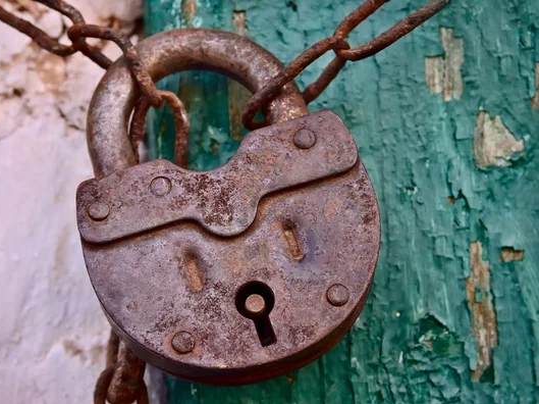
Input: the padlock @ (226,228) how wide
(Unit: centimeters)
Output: Around 9.1 cm
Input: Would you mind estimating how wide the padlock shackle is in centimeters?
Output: Around 6.6 cm
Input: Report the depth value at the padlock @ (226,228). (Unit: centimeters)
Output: Around 29.7 cm
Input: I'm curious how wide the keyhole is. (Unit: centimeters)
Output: Around 1.1 cm
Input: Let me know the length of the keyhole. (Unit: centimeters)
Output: Around 2.0 cm
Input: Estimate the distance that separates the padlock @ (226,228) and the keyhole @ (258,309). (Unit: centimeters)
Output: Around 2.7 cm
